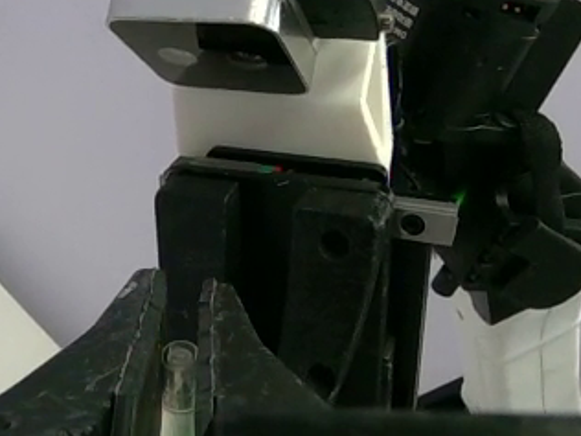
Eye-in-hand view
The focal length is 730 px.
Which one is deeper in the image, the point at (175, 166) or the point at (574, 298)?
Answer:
the point at (574, 298)
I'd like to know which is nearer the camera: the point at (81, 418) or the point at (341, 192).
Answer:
the point at (81, 418)
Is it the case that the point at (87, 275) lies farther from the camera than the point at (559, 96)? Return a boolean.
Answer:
true
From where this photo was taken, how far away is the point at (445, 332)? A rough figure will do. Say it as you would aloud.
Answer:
eighty-one centimetres
